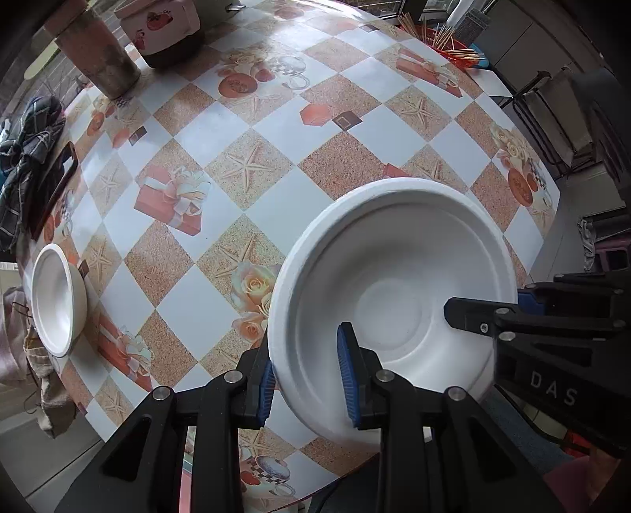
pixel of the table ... [275, 130]
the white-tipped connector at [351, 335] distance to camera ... not found
